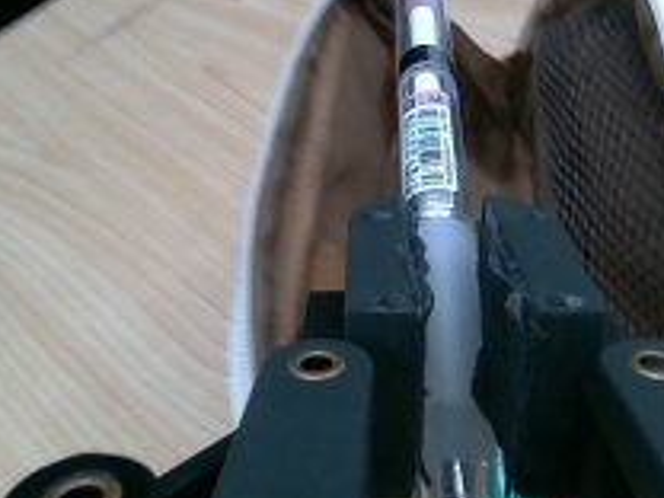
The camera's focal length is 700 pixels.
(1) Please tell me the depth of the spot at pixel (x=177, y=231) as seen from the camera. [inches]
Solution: The camera is 12.2 in from the spot at pixel (x=177, y=231).
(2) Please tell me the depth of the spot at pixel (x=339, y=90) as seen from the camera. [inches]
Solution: Depth: 7.8 in.
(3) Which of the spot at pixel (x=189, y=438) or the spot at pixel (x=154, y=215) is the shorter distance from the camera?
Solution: Closer: the spot at pixel (x=189, y=438)
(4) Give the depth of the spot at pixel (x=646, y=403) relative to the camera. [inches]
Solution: I'd say 2.4 in.
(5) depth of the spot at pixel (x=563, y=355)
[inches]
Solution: 2.8 in, roughly.
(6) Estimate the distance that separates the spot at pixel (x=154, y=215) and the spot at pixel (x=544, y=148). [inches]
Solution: They're about 7.2 in apart.
